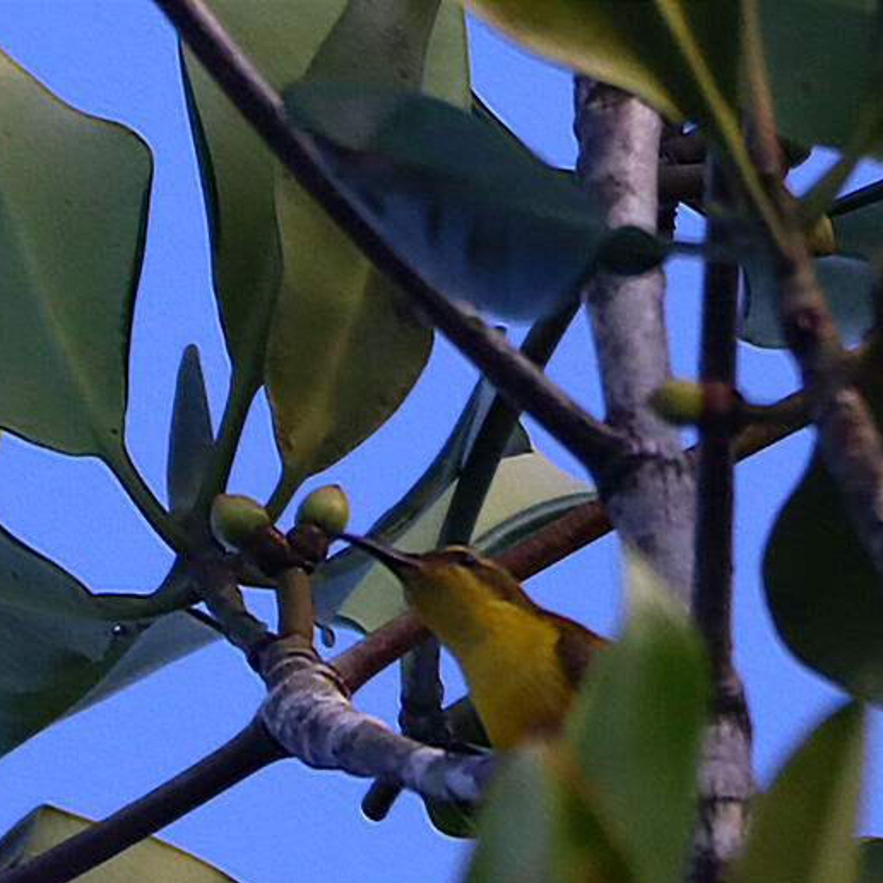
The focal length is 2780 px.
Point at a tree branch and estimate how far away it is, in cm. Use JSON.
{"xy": [714, 582], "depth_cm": 58.7}
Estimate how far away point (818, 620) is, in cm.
64.7
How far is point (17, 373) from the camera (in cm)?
89.7
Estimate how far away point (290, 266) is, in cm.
84.2
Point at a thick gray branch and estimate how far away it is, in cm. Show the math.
Location: (637, 339)
Edges: (601, 82), (673, 591)
Span in the image = √((673 − 601)² + (591 − 82)²) = 514 px
True span ≈ 12.5 cm
Distance from the camera = focal length × true span / span in the image = 2780 × 12.5 / 514 = 67.6 cm
